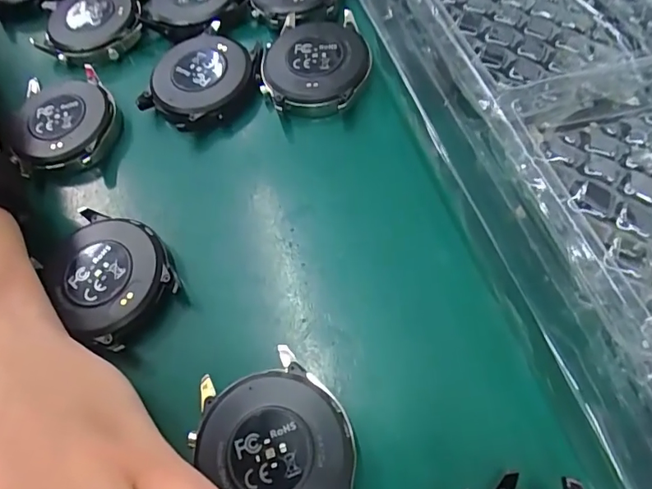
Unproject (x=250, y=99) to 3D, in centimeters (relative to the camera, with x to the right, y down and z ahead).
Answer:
(-3.1, -6.0, 19.8)

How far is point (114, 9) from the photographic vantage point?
0.762ft

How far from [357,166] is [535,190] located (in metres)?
0.095

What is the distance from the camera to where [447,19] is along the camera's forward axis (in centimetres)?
14.8

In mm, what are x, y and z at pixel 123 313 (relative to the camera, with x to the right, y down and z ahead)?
(-67, 23, 161)

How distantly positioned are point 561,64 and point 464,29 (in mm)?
31

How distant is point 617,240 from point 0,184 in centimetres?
18.1

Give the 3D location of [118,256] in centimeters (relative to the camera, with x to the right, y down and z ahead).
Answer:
(-7.2, 0.4, 16.8)

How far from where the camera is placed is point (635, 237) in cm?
11.6

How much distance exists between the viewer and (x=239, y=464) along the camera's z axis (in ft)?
0.441

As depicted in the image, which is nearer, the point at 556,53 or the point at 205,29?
the point at 556,53

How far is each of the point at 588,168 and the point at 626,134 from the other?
22 mm

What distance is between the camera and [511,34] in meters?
0.151

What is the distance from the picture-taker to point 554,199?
12.0cm

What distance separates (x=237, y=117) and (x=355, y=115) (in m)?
0.048

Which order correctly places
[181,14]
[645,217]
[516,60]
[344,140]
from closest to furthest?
1. [645,217]
2. [516,60]
3. [344,140]
4. [181,14]

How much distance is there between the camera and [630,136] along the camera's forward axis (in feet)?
0.440

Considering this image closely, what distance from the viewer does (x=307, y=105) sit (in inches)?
7.69

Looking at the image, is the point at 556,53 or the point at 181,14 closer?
the point at 556,53

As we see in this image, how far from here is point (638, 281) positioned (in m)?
0.112

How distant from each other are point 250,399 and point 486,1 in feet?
0.474

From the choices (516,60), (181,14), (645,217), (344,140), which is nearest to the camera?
(645,217)

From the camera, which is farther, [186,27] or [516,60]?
[186,27]
